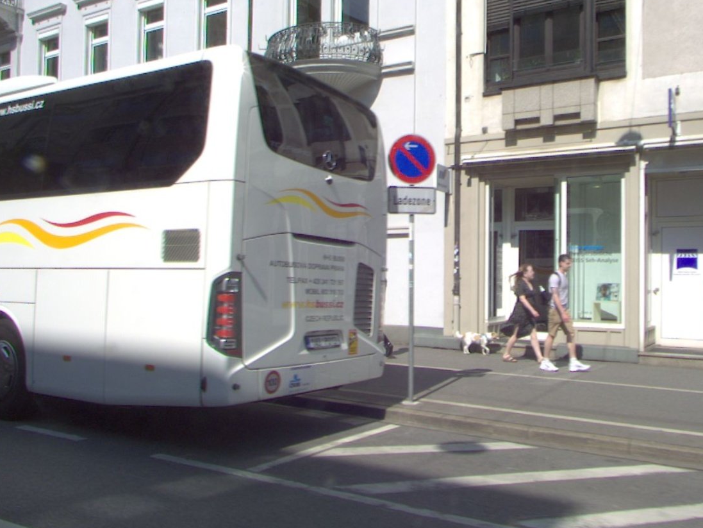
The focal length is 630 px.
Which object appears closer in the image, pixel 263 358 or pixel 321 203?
pixel 263 358

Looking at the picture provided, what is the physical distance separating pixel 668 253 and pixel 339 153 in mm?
7720

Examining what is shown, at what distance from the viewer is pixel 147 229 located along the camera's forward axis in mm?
5814

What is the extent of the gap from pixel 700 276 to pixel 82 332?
1014cm

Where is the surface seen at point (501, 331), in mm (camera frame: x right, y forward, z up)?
(2619, 10749, -1127)

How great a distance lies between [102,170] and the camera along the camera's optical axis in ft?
20.8

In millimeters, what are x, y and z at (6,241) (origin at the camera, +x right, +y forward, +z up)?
(-3568, 7034, 226)

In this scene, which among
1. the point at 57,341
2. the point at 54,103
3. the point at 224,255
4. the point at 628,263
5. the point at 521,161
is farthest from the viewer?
the point at 521,161

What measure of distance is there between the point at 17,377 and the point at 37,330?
24.8 inches

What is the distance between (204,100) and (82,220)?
5.96 feet

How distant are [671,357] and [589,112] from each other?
4.30m

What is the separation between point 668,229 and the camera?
37.2ft

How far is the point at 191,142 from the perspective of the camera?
552 centimetres

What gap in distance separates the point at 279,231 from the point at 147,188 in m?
1.23

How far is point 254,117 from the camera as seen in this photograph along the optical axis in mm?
5494

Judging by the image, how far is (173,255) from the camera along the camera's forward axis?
219 inches

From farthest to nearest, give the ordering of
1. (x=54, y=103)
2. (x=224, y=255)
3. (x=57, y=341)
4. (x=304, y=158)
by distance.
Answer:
(x=54, y=103)
(x=57, y=341)
(x=304, y=158)
(x=224, y=255)

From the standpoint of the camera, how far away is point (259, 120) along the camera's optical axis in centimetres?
549

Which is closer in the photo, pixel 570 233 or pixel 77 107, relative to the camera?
pixel 77 107

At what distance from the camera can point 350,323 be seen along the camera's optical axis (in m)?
6.53

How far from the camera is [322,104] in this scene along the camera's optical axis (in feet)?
21.1

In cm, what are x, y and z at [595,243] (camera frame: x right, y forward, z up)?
(486, 1208, 39)

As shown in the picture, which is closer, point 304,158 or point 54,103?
point 304,158
